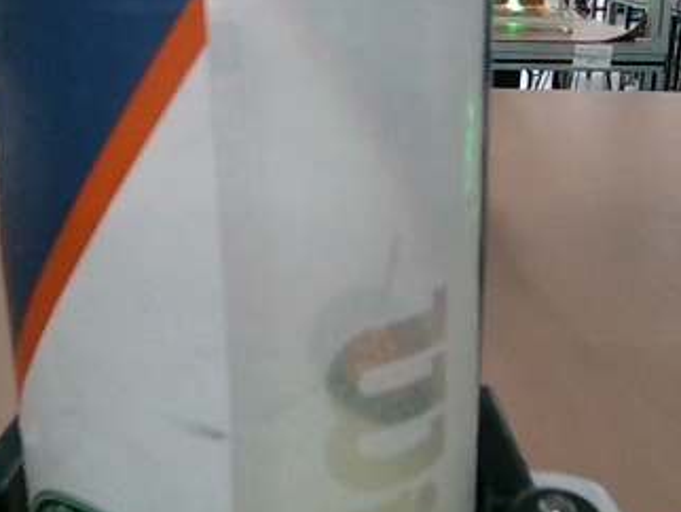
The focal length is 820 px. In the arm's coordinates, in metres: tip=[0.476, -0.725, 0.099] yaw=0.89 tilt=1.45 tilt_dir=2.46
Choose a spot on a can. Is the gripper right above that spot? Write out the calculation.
Can: pixel (231, 26)
Going straight down, the gripper lands: below the picture
Error right in the picture ≈ 0.002 m
Error up in the picture ≈ -0.064 m (measured parallel to the ground, though from here the point appears above the landing spot)
Picture right, in the arm's axes = (cos(yaw), sin(yaw)) = (cos(0.89), sin(0.89)) = (0.629, 0.777)
Picture up, in the arm's axes = (-sin(yaw), cos(yaw)) = (-0.777, 0.629)
Move = error right × picture right + error up × picture up = 0.002 × (0.629, 0.777) + (-0.064) × (-0.777, 0.629) = (0.051, -0.039) m
Target = tip + move = (0.476, -0.725) + (0.051, -0.039) = (0.527, -0.764) m
Length of the move = √(0.051² + (-0.039)²) = 0.064 m
Lined up (within 0.02 m)? 0.064 ≥ 0.02, so no
